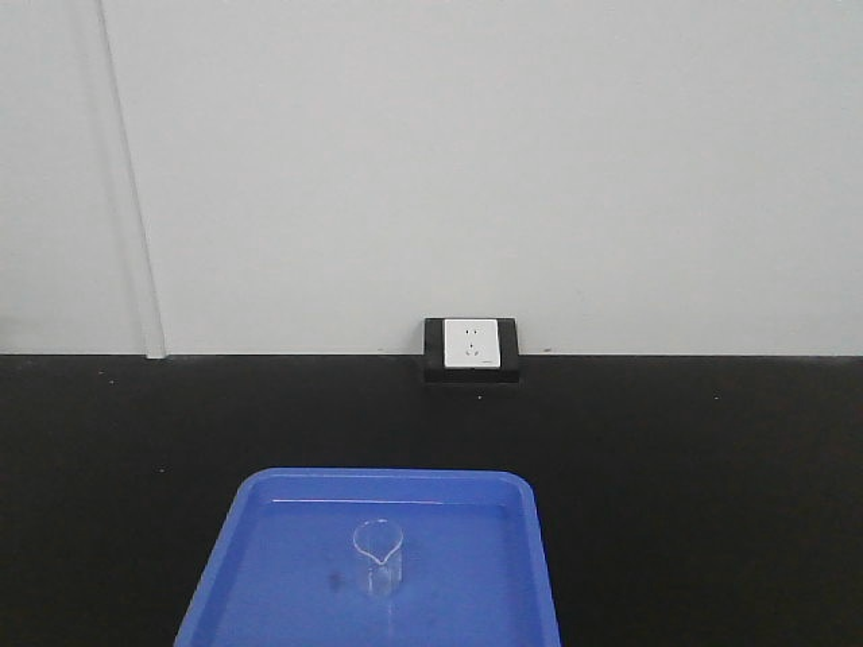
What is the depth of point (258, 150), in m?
0.960
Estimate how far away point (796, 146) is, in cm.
95.7
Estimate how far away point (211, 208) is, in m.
0.995
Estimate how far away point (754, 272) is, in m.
1.041
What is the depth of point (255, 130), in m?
0.949
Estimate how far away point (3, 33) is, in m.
0.891
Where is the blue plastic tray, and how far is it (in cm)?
(290, 537), 72.5 cm
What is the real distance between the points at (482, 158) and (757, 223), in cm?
43.3
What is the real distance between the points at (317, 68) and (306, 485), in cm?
55.9
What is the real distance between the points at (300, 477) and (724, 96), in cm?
76.9
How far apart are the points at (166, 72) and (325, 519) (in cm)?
64.3
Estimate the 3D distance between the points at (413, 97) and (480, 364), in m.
0.399
